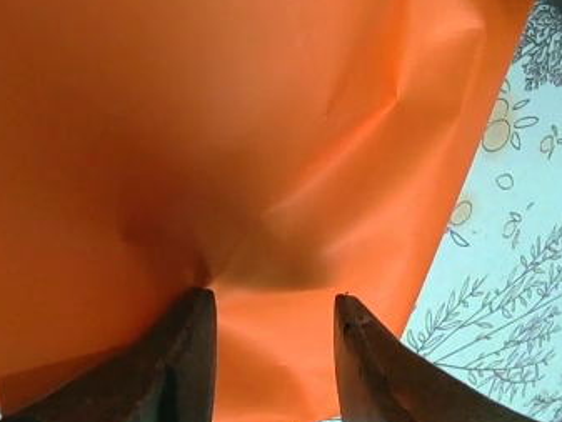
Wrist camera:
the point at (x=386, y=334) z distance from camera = 12.1 centimeters
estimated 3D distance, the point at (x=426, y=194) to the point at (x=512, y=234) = 6.3 centimeters
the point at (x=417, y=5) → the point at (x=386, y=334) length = 7.2 centimeters
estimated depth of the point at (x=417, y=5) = 14.4 centimeters
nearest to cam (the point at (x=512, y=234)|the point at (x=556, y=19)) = the point at (x=556, y=19)
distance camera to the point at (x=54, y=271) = 12.6 centimeters
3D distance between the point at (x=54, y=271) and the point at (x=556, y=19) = 14.4 centimeters
